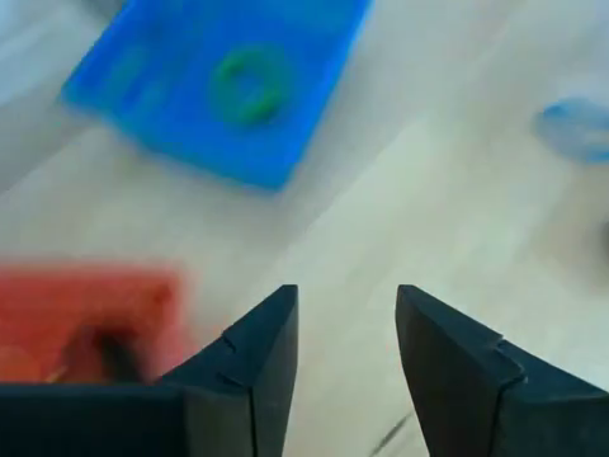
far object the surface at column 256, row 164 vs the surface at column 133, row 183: The surface at column 133, row 183.
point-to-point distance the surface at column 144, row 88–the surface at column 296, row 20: 112 millimetres.
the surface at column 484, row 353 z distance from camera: 68 millimetres.
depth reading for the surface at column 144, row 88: 233 millimetres.
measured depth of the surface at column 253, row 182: 216 millimetres.
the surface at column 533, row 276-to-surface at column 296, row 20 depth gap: 56 millimetres.
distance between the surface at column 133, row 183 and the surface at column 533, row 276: 228 millimetres.
